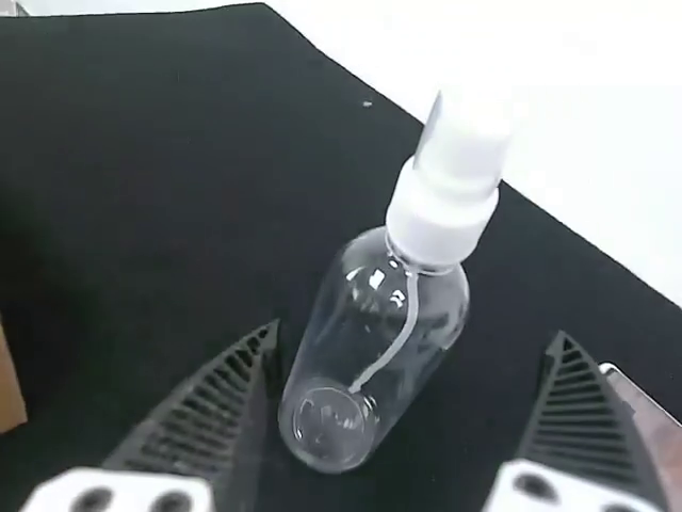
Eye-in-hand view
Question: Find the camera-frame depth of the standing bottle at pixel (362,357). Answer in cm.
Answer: Along the camera's viewing axis, the standing bottle at pixel (362,357) is 13.7cm out.

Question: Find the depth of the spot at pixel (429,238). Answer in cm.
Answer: Along the camera's viewing axis, the spot at pixel (429,238) is 10.8cm out.

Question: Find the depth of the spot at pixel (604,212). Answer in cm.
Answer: Along the camera's viewing axis, the spot at pixel (604,212) is 35.5cm out.

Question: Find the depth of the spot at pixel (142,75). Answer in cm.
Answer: Along the camera's viewing axis, the spot at pixel (142,75) is 32.6cm out.

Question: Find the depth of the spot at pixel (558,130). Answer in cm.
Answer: Along the camera's viewing axis, the spot at pixel (558,130) is 35.7cm out.

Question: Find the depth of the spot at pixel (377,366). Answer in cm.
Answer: Along the camera's viewing axis, the spot at pixel (377,366) is 13.7cm out.

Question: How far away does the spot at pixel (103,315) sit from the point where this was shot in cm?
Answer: The spot at pixel (103,315) is at a depth of 20.1cm.

